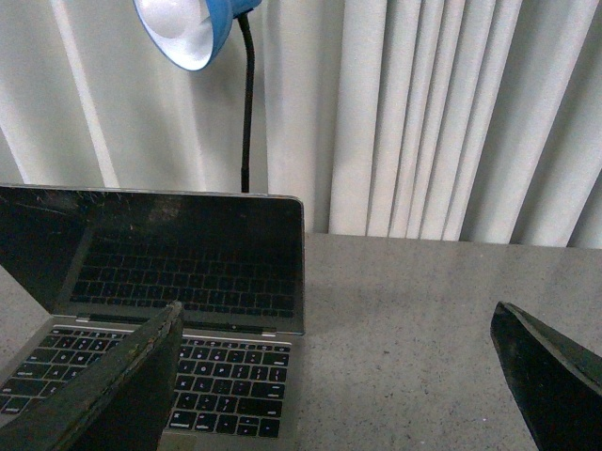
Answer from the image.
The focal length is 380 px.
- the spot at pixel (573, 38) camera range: 0.44 m.
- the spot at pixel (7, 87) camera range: 0.54 m.
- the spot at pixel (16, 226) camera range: 0.32 m.
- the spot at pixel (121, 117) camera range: 0.56 m.
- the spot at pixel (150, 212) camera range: 0.30 m.
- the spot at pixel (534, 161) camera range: 0.53 m.
